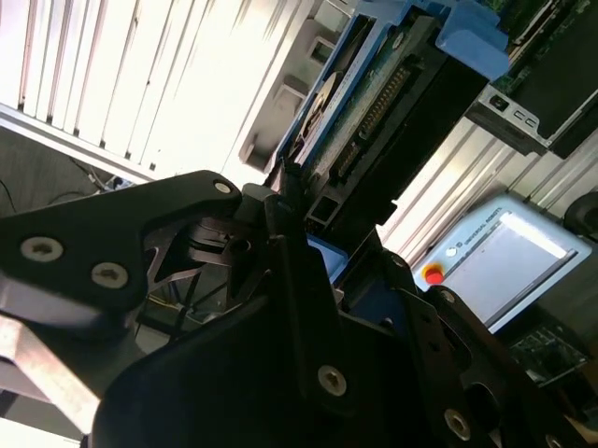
[request] Of point (566, 413) and point (377, 43), which lies nearer to the camera?
[reply] Point (377, 43)
